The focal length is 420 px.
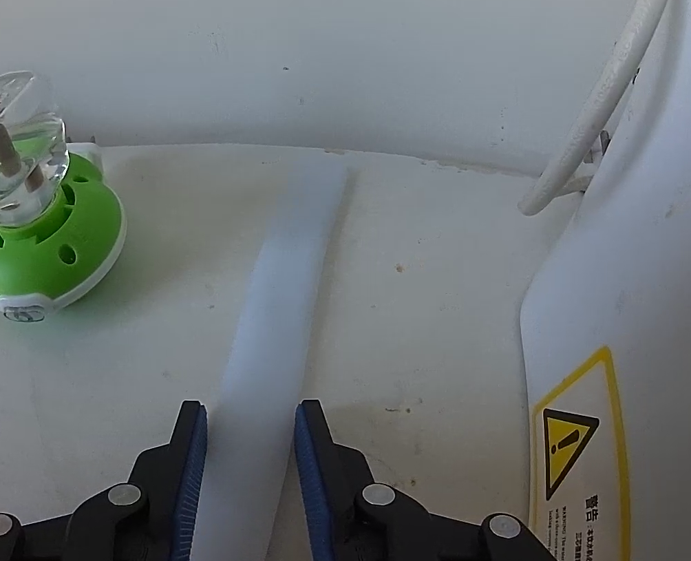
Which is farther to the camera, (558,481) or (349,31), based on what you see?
(349,31)

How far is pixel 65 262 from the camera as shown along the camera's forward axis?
0.12m

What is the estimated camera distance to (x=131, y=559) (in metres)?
0.06

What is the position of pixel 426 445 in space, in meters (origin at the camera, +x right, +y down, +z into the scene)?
(0.028, 0.052, 0.129)

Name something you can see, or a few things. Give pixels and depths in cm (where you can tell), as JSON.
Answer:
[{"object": "white cable", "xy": [603, 91]}, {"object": "yellow warning sticker", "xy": [570, 449], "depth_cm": 10.5}, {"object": "long white translucent strip", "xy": [266, 373], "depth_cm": 13.3}]

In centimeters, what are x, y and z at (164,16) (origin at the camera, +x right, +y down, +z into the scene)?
(-7.3, -12.1, 15.2)

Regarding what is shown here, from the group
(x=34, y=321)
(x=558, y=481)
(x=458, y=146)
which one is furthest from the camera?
(x=458, y=146)

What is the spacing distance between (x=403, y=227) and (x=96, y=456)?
0.15 meters

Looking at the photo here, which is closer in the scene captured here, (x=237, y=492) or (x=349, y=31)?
(x=237, y=492)

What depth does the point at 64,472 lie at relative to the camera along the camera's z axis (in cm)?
9.9

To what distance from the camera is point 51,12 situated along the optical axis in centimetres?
13.3

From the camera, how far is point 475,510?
0.12 meters

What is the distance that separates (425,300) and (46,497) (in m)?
0.15

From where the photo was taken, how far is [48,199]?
0.353 feet

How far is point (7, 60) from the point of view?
0.14 meters

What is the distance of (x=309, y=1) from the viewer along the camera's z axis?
0.519ft

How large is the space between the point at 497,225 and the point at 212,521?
176 millimetres

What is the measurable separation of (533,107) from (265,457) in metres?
0.22
